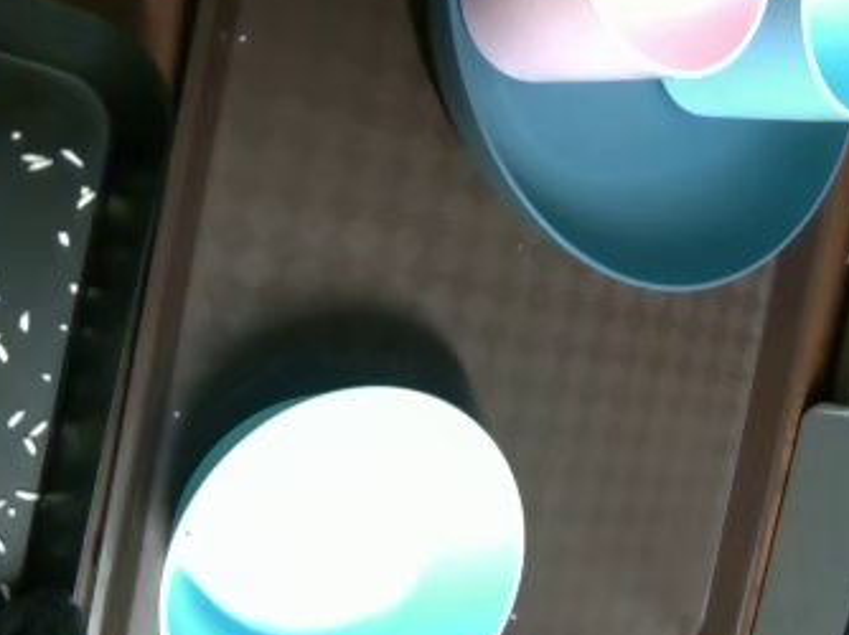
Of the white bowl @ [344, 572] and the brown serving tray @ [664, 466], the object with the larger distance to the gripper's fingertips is the brown serving tray.
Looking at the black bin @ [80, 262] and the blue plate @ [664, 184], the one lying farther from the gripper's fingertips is the blue plate.
